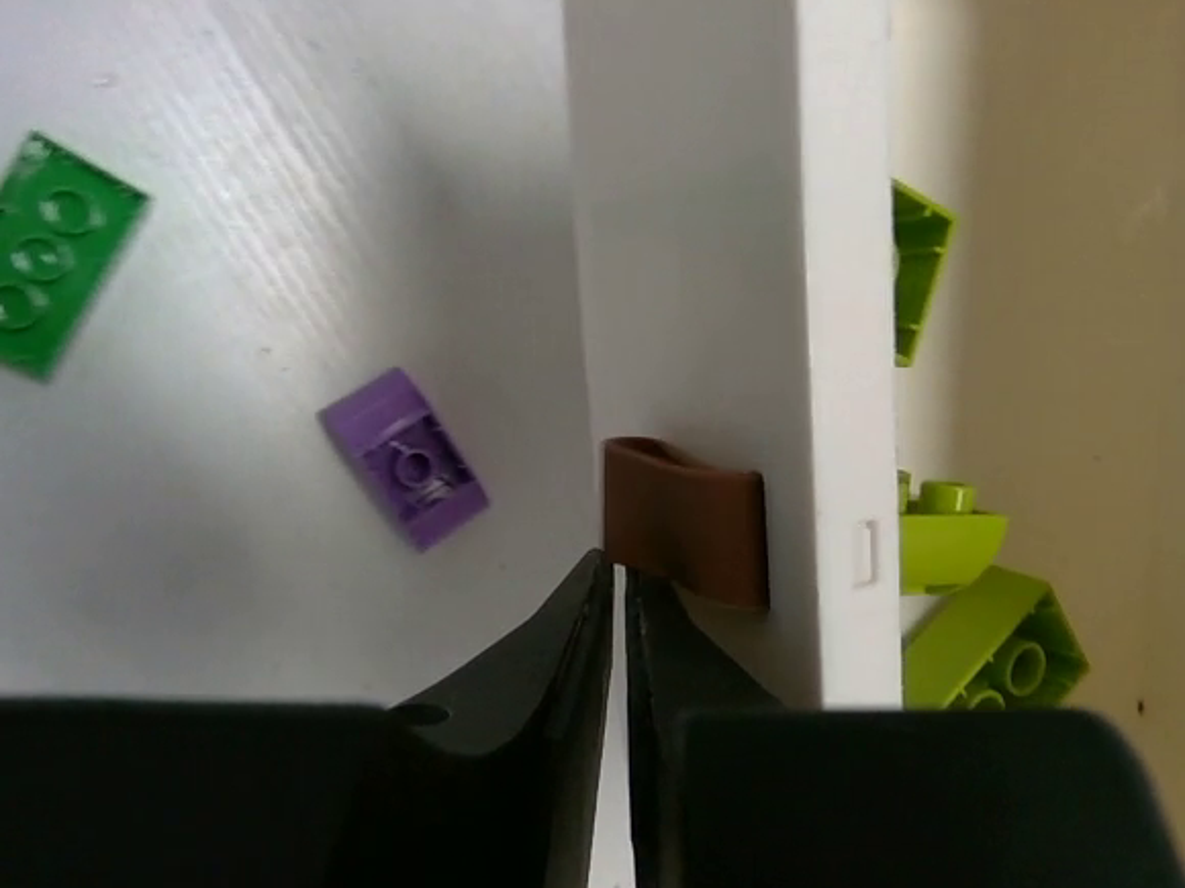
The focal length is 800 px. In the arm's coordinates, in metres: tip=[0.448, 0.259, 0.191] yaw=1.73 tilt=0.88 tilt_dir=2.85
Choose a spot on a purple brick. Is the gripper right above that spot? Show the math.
Purple brick: pixel (383, 425)
Where the gripper would land: (620, 566)
Error right in the picture ≈ -0.017 m
Error up in the picture ≈ 0.018 m
Picture right, in the arm's axes = (cos(yaw), sin(yaw)) = (cos(1.73), sin(1.73)) = (-0.159, 0.987)
Picture up, in the arm's axes = (-sin(yaw), cos(yaw)) = (-0.987, -0.159)
Move = error right × picture right + error up × picture up = -0.017 × (-0.159, 0.987) + 0.018 × (-0.987, -0.159) = (-0.015, -0.020) m
Target = tip + move = (0.448, 0.259) + (-0.015, -0.020) = (0.433, 0.239) m
Length of the move = √((-0.015)² + (-0.020)²) = 0.025 m
Lined up (within 0.02 m)? 0.025 ≥ 0.02, so no
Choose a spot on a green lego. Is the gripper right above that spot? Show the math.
Green lego: pixel (70, 215)
Where the gripper would land: (620, 566)
Error right in the picture ≈ -0.102 m
Error up in the picture ≈ 0.081 m
Picture right, in the arm's axes = (cos(yaw), sin(yaw)) = (cos(1.73), sin(1.73)) = (-0.159, 0.987)
Picture up, in the arm's axes = (-sin(yaw), cos(yaw)) = (-0.987, -0.159)
Move = error right × picture right + error up × picture up = -0.102 × (-0.159, 0.987) + 0.081 × (-0.987, -0.159) = (-0.064, -0.114) m
Target = tip + move = (0.448, 0.259) + (-0.064, -0.114) = (0.384, 0.145) m
Length of the move = √((-0.064)² + (-0.114)²) = 0.131 m
Lined up (within 0.02 m)? 0.131 ≥ 0.02, so no
